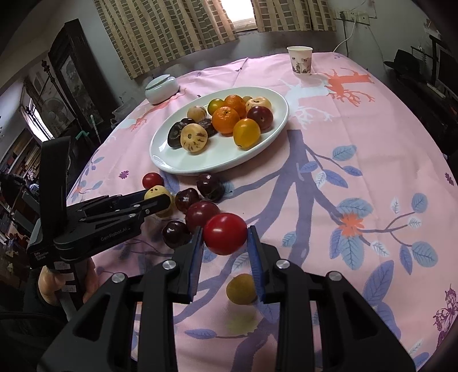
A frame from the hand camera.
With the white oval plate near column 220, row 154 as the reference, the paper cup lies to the right in the picture.
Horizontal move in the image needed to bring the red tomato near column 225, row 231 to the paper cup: right.
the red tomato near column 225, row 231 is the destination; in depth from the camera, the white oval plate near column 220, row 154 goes closer
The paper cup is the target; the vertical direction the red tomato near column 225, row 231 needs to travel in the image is up.
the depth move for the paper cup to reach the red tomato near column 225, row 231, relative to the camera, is closer
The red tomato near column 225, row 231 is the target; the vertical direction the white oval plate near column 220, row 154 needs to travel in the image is down.
